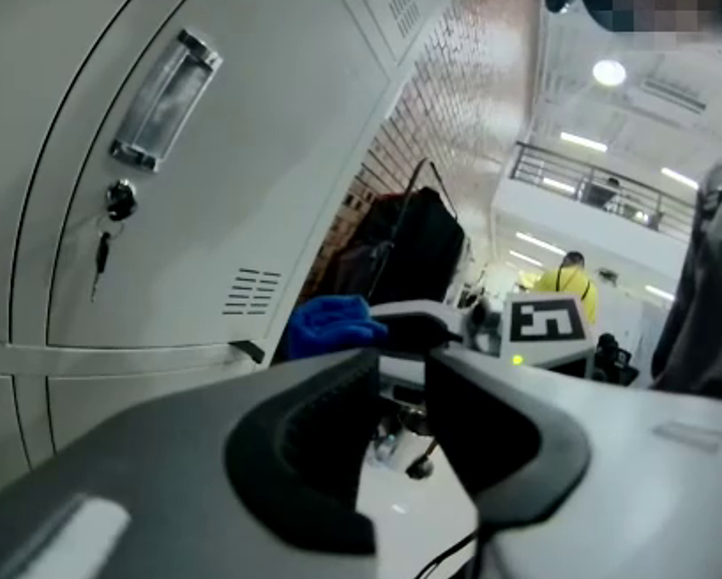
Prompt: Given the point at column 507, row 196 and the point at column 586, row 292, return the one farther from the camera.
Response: The point at column 507, row 196

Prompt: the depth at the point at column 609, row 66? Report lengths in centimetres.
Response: About 204 centimetres

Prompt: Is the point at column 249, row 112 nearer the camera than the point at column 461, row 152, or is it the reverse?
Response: The point at column 249, row 112

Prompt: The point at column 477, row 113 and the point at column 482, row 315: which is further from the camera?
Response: The point at column 477, row 113

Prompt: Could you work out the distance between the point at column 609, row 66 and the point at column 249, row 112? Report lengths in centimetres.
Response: About 526 centimetres

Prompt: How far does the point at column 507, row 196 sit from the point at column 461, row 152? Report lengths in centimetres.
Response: About 288 centimetres

